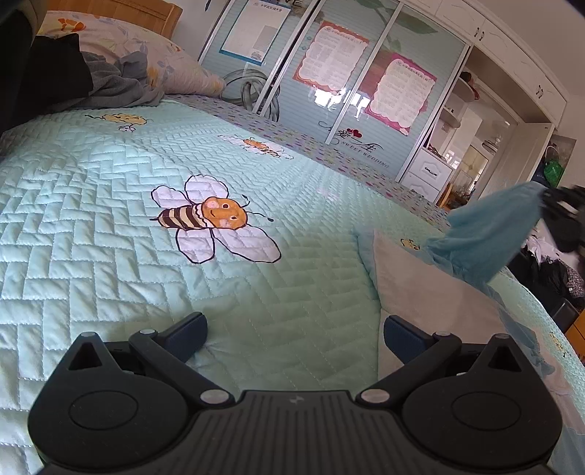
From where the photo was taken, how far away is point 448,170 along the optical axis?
211.8 centimetres

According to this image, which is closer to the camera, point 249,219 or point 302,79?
point 249,219

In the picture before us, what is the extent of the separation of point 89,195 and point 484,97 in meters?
3.66

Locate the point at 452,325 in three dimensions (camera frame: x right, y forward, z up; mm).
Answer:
(166, 248, -75)

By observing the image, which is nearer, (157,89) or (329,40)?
(157,89)

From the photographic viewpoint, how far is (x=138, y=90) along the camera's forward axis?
48.3 cm

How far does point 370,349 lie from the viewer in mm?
182

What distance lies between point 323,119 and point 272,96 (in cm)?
47.6

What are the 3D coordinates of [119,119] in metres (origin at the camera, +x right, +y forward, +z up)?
(-0.314, 0.371, 0.240)

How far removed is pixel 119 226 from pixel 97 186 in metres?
0.07

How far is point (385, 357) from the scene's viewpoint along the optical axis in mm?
177

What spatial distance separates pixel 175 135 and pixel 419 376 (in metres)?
0.49

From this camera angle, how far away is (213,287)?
16.9cm

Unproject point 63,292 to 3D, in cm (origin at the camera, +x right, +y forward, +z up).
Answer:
(-12.3, 10.5, -2.0)

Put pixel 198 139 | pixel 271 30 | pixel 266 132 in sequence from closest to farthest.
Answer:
1. pixel 198 139
2. pixel 266 132
3. pixel 271 30

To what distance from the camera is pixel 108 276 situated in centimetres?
13.2

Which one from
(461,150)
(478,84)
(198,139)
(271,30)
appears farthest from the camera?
(461,150)

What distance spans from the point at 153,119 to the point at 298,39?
2058mm

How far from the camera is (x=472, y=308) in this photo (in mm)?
297

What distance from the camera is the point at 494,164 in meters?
2.49

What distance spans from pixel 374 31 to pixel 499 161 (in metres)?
2.02

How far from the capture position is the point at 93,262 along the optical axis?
13.3 cm

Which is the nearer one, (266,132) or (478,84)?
(266,132)
